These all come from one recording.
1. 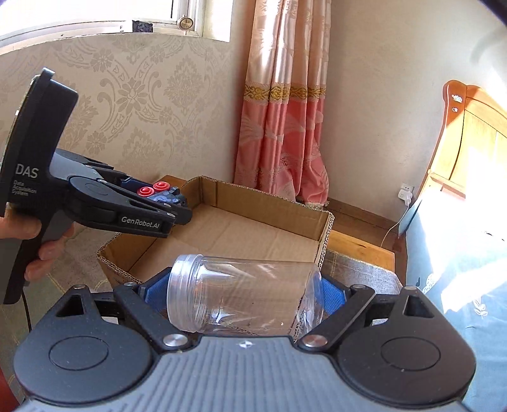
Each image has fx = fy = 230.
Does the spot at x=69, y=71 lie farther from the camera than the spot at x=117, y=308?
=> yes
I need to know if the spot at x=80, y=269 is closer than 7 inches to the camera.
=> no
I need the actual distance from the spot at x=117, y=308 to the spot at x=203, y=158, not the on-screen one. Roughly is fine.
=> approx. 28 inches
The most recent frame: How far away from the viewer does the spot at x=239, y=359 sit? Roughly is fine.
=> approx. 2 inches
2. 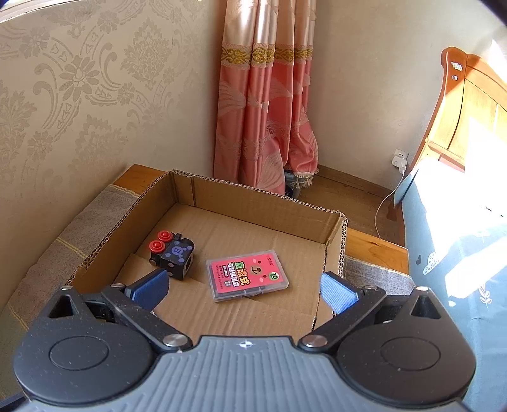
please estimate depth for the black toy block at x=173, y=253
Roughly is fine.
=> approx. 10 inches
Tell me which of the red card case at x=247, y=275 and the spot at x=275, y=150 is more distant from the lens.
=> the spot at x=275, y=150
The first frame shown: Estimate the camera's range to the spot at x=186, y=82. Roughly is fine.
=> approx. 21 inches
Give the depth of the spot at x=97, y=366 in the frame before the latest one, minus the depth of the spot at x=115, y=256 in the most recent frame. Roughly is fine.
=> -8 inches
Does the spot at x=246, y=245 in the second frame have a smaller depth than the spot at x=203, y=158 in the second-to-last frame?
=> yes
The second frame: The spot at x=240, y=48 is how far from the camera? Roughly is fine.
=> approx. 22 inches
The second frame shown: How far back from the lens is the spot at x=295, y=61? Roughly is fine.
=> approx. 30 inches
